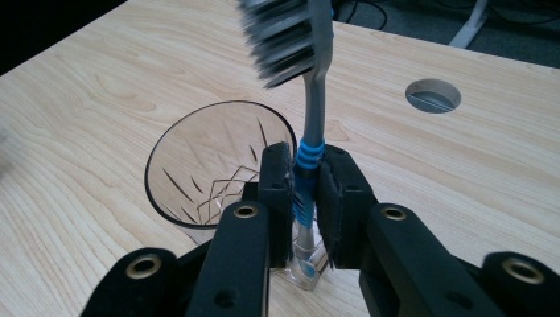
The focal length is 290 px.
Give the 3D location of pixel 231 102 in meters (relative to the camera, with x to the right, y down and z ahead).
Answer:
(-0.027, -0.032, 0.163)

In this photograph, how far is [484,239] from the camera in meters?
0.195

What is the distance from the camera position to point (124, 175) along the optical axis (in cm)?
27.9

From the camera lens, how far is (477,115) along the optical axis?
0.259 meters

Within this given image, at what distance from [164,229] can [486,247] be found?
239 millimetres

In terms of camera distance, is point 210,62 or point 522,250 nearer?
point 522,250

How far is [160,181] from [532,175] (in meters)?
0.265

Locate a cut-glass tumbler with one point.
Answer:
[215, 161]

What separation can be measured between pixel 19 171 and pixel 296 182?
351mm

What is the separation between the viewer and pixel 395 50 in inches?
13.02

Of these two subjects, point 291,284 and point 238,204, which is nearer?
point 238,204

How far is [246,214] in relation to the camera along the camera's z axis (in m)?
0.074

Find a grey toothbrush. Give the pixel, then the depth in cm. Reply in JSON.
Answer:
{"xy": [311, 85], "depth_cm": 8.2}

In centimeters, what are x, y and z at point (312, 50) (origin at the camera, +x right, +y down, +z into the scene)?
(0.8, -2.8, 7.4)

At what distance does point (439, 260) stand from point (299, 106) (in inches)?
10.03

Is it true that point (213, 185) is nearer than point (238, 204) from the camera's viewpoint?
No

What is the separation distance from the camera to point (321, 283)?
19.4cm

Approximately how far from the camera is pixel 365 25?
1521 millimetres

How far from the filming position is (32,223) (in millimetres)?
261
